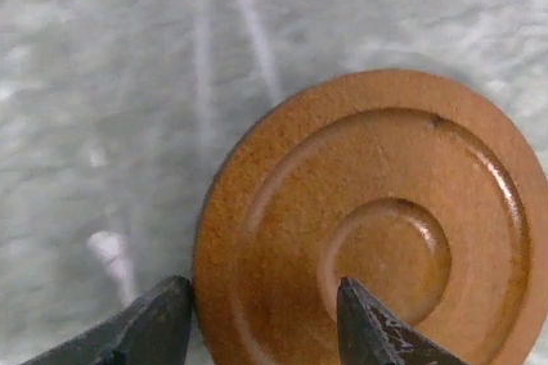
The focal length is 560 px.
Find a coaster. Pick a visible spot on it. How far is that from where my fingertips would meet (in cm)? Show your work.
Where the fingertips would meet: pixel (261, 286), depth ≈ 14.9 cm
Coaster: pixel (382, 188), depth ≈ 15.4 cm
Ahead = object depth - fingertip depth = 15.4 - 14.9 = 0.5 cm
Right of the fingertips ≈ 3.3 cm
Down from the fingertips ≈ -2.6 cm
Total distance = √(ahead² + right² + down²) = √(0.5² + 3.3² + (-2.6)²) = 4.2 cm
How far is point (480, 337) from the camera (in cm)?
16.7
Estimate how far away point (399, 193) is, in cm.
15.5
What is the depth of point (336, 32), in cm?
15.4
